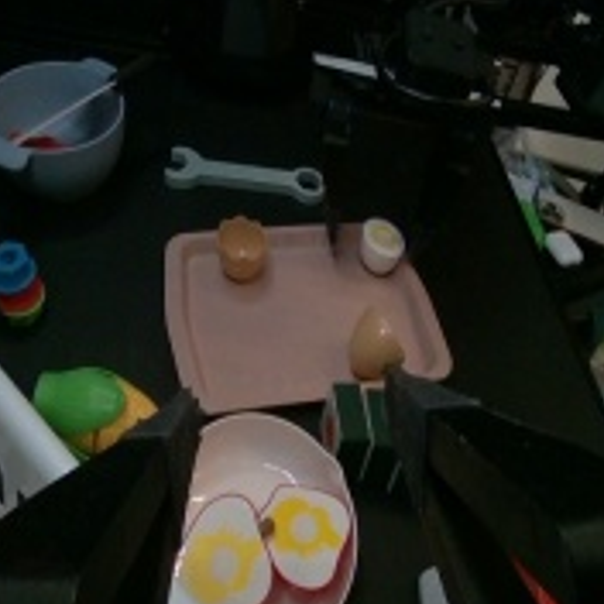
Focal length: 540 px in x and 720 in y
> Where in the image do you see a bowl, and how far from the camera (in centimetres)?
(49, 118), 51.1 cm
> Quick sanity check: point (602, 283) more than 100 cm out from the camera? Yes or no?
No
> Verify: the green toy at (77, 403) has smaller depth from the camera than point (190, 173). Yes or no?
Yes
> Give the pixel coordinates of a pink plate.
(231, 468)
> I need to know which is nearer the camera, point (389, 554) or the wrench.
Point (389, 554)
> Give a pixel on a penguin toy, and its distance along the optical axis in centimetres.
I can't tell, because I don't see any penguin toy.
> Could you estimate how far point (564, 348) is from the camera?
~48.3 cm
